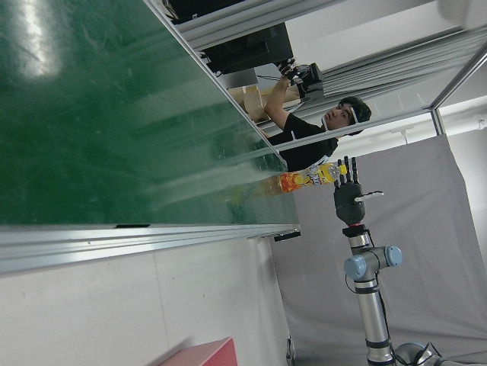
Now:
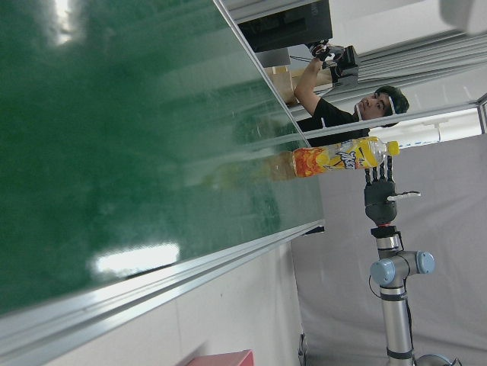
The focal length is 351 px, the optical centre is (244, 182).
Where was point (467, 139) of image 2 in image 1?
[425, 141]
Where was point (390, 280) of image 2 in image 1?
[362, 274]
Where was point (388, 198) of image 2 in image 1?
[355, 199]
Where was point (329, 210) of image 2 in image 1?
[305, 217]
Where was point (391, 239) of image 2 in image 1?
[362, 237]
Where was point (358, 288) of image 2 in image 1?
[338, 289]
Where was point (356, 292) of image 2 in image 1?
[336, 293]
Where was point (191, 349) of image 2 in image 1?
[177, 341]
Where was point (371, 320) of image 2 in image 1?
[353, 319]
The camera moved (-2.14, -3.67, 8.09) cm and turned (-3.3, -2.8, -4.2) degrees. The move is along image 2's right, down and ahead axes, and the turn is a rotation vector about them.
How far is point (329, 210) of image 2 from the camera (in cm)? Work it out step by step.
In image 1: (305, 217)
Lens distortion: small
Corrected for the turn = (305, 217) rotated by (3.3, 2.8, 4.2) degrees = (320, 202)
Parallax in x = 320 - 329 = -9 px, too small to triangulate
Depth by eye ≈ 164.7 cm
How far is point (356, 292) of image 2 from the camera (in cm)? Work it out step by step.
In image 1: (336, 293)
Lens distortion: small
Corrected for the turn = (336, 293) rotated by (3.3, 2.8, 4.2) degrees = (345, 279)
Parallax in y = 279 - 292 = -13 px
Pixels from centre = 279 - 182 = 97 px
Depth = (focal length * move down - pixels from centre * move ahead) / parallax = (351 * (-3.67) - 97 * 8.09) / (-13) = (-1288.17 - 784.73) / (-13) = -2072.9 / (-13) = 159.5 cm
